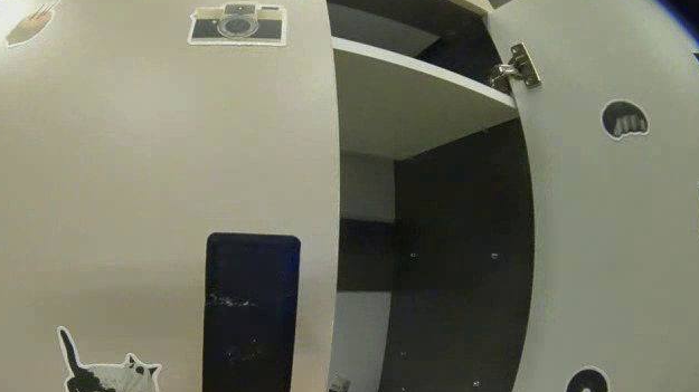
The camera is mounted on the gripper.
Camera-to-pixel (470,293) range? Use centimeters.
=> ~40.3 cm
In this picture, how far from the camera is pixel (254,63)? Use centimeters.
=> ~17.6 cm
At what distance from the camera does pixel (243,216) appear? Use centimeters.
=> ~15.4 cm
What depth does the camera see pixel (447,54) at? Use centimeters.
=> ~45.2 cm
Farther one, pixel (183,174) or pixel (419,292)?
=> pixel (419,292)
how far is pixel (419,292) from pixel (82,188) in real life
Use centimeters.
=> ~45.7 cm
